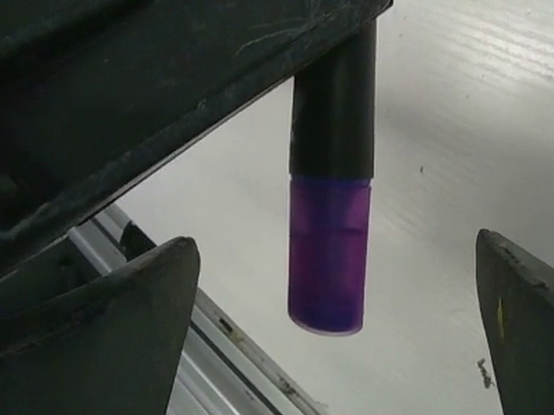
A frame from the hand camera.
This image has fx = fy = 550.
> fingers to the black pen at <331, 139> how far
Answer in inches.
1.9 inches
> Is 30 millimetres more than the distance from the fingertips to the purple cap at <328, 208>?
No
